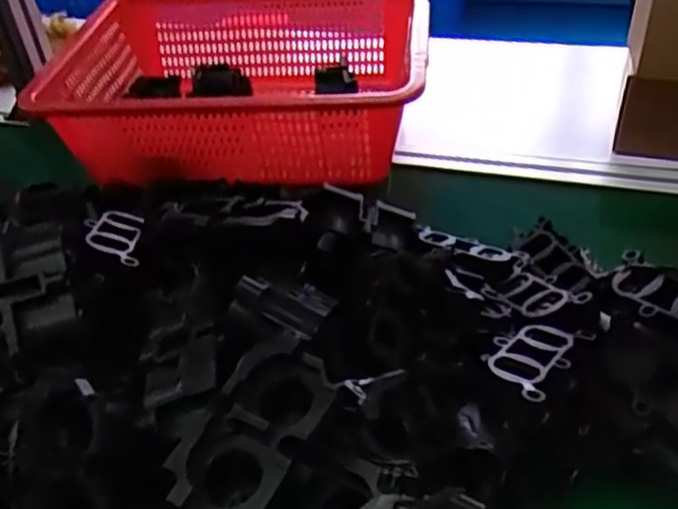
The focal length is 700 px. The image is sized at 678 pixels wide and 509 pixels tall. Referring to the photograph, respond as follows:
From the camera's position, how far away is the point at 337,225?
530mm

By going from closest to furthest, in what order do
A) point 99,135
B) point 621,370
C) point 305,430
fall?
1. point 305,430
2. point 621,370
3. point 99,135

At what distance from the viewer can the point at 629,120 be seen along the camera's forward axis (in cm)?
69.8

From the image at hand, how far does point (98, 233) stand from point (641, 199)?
51.2 centimetres

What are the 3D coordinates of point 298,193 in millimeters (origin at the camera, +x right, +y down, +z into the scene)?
(-30, -45, 527)

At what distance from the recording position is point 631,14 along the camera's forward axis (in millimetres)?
730

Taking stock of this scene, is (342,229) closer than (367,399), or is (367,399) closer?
(367,399)

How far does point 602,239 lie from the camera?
0.704m

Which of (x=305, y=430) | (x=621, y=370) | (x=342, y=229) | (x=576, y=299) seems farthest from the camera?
(x=342, y=229)

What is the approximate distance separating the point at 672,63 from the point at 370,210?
346 mm

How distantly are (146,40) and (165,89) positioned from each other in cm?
8.1

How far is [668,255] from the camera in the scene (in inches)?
26.00

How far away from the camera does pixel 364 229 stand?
51.9 centimetres

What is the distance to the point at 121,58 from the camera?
2.805ft

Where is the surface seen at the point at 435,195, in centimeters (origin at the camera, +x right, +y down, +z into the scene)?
(10.7, -6.5, 78.1)

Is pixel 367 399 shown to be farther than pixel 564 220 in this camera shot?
No

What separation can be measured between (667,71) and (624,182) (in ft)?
0.363

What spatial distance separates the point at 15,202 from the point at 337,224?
0.736 ft

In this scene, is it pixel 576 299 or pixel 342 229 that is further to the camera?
pixel 342 229

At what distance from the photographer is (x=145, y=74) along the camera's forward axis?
884 mm

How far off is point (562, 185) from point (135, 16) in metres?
0.546

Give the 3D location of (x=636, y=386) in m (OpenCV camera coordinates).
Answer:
(0.168, 0.074, 0.395)

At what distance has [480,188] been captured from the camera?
2.522 ft
